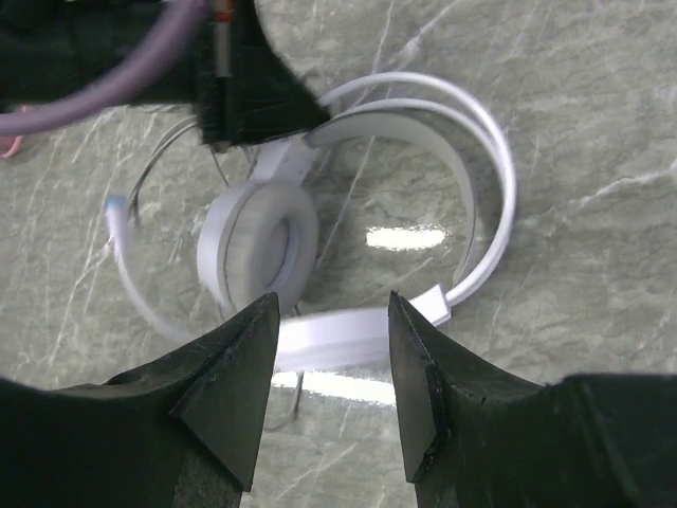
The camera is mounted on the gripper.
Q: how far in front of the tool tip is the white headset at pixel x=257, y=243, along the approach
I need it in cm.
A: 9.0
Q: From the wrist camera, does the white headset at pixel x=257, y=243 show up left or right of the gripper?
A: left
